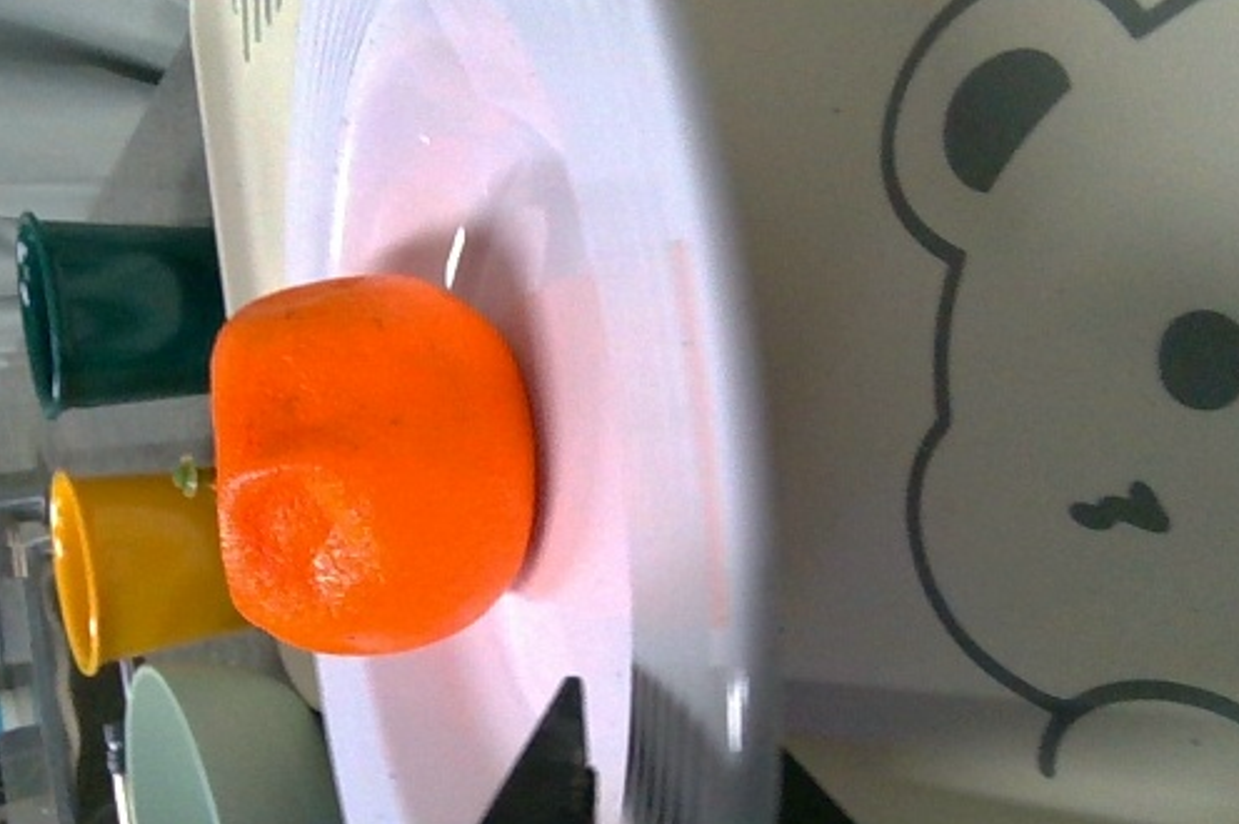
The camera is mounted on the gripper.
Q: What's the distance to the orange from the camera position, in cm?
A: 16.2 cm
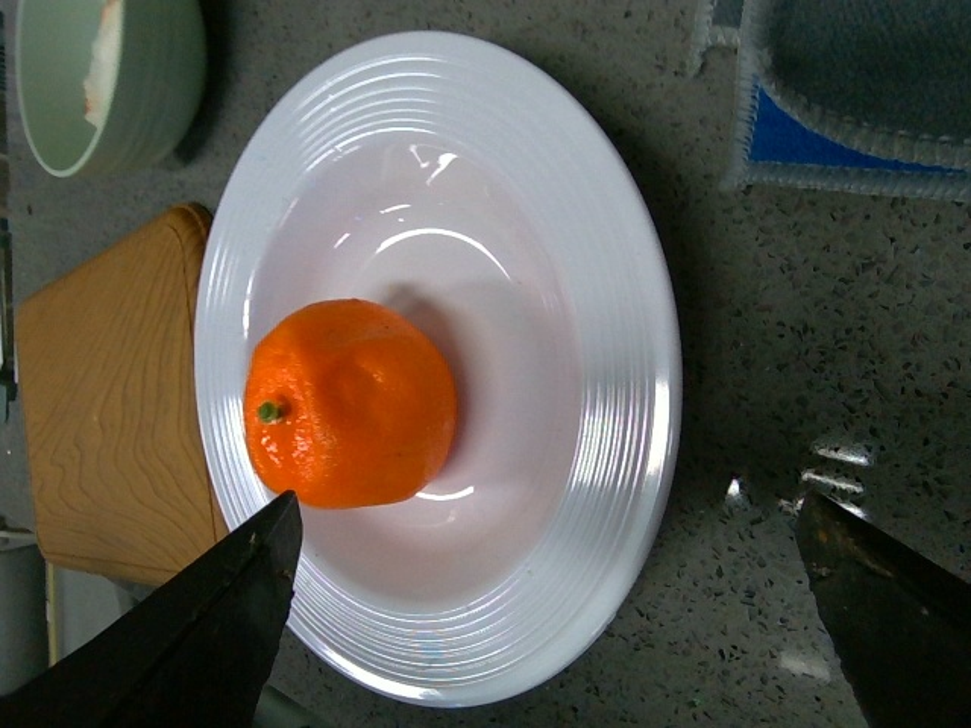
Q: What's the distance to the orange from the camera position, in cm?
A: 18.0 cm
